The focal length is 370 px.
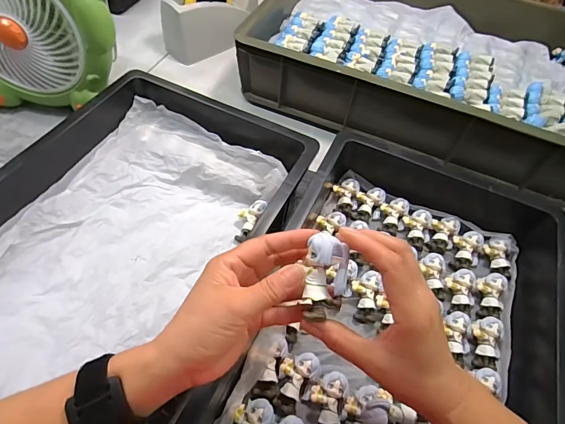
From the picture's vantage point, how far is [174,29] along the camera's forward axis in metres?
0.644

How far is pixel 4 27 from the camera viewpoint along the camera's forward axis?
1.546 feet

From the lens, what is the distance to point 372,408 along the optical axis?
13.36 inches

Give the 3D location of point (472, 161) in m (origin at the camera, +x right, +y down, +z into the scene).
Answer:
(0.292, -0.077, 0.559)

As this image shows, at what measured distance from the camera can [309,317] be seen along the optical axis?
0.258 meters

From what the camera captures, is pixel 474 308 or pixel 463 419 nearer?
pixel 463 419

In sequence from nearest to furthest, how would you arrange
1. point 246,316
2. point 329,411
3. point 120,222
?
point 246,316 → point 329,411 → point 120,222

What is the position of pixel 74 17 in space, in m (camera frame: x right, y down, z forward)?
(-0.260, -0.242, 0.462)

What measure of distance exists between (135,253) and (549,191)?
59.3cm

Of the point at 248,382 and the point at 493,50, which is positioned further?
the point at 493,50

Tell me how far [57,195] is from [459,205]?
1.786ft

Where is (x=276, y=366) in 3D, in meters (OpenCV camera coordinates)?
(-0.006, 0.163, 0.385)

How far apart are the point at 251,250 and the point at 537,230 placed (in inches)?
15.52

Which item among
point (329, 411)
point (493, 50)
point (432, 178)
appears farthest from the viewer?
point (493, 50)

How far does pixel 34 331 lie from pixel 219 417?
0.219 meters

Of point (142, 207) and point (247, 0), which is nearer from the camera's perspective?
point (142, 207)

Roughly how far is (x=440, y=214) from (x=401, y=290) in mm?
313

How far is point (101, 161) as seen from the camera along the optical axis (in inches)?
19.97

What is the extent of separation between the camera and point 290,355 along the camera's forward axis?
400 millimetres

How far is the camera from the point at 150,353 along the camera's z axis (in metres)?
0.235

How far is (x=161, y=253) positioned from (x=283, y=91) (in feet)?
1.118

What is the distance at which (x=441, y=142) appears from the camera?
560 mm

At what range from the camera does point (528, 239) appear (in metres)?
0.471
